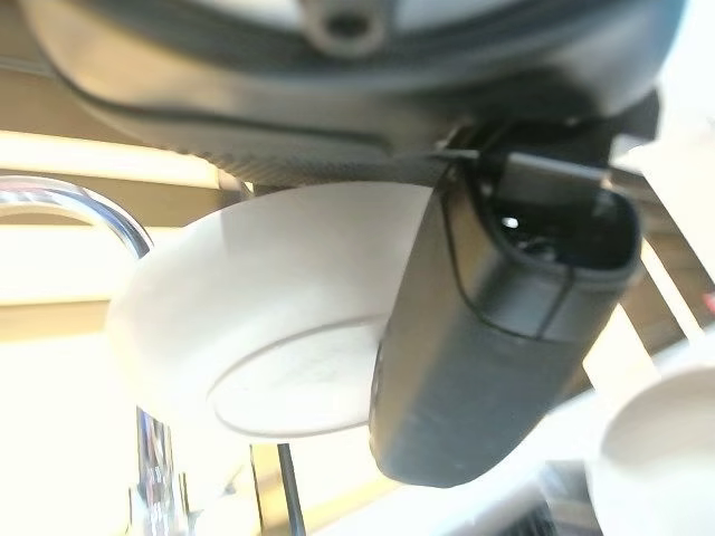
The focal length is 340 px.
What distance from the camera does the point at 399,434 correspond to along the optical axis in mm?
85

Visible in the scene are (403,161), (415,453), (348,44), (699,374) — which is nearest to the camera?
(348,44)

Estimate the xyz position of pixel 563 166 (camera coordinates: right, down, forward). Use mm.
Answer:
(25, -15, 45)

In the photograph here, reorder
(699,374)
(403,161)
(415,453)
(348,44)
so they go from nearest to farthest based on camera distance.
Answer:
(348,44)
(403,161)
(415,453)
(699,374)

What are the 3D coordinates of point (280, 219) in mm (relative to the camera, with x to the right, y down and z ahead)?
(-21, -15, 78)

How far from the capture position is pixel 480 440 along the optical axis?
0.268 feet

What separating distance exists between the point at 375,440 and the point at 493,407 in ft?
0.130

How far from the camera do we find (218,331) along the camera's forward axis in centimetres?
9.5

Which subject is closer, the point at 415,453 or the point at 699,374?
the point at 415,453

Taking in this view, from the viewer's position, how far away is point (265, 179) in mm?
74

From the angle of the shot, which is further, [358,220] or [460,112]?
[358,220]

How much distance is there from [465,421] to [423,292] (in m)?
0.032

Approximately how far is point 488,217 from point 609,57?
2.5cm

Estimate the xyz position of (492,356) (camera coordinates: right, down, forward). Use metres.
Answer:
(0.021, 0.013, 0.061)

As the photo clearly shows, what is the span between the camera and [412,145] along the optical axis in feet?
0.176

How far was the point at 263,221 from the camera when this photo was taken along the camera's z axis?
0.076 meters

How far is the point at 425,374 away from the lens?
6.9cm

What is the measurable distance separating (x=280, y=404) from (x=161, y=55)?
0.105 m

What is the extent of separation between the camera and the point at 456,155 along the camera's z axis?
5.4cm

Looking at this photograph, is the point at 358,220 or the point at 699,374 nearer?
the point at 358,220

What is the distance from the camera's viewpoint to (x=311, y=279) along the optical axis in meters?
0.101

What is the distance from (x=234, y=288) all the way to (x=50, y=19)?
70 millimetres

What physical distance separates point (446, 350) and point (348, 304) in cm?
4.4
